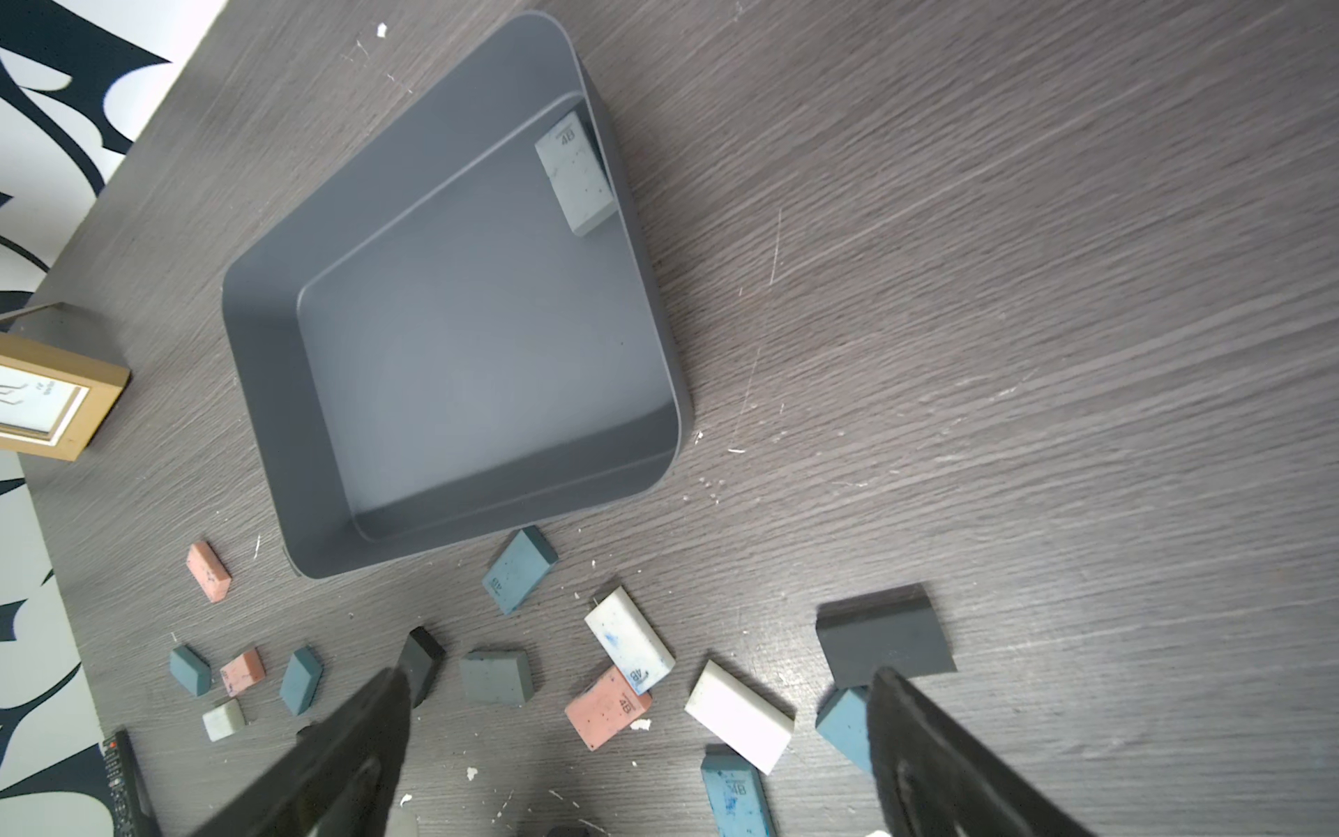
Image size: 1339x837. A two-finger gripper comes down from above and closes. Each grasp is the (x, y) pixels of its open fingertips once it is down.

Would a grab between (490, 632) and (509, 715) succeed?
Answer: Yes

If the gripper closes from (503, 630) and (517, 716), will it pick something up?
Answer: Yes

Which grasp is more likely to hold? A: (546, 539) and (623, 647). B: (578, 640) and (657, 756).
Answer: B

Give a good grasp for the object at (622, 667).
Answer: [[570, 609], [653, 732]]

